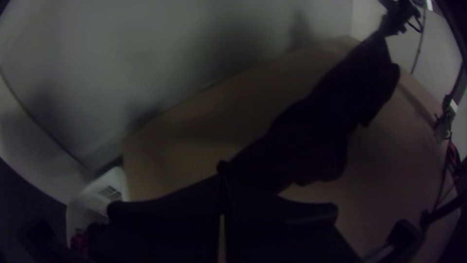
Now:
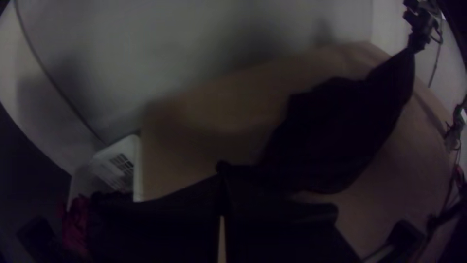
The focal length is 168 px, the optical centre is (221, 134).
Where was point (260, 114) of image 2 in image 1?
[242, 133]
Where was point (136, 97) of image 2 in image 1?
[115, 122]
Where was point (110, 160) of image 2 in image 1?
[99, 192]
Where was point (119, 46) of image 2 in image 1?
[89, 72]
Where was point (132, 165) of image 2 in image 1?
[121, 193]
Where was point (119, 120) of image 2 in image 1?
[102, 146]
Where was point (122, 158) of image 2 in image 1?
[111, 189]
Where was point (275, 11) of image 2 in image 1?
[249, 13]
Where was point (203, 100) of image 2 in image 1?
[182, 122]
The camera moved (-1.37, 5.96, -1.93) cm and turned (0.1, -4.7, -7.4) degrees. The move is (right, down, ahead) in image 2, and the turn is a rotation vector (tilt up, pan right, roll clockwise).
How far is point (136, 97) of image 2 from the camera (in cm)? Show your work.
Match in image 1: (115, 122)
Lens distortion: too large to triangulate
Depth by eye ≈ 65.2 cm
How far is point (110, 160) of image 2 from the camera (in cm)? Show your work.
Match in image 1: (99, 192)
Lens distortion: too large to triangulate
Depth by eye ≈ 52.5 cm
